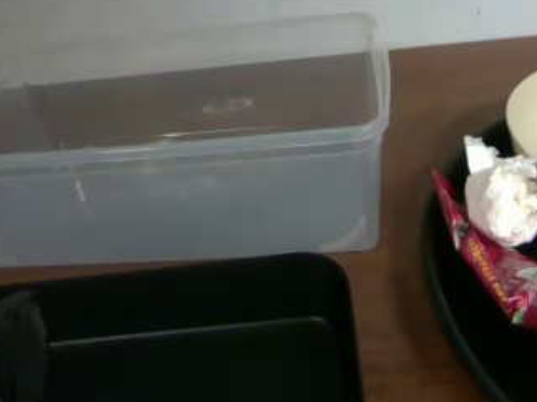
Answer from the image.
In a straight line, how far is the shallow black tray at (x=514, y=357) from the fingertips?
206 millimetres
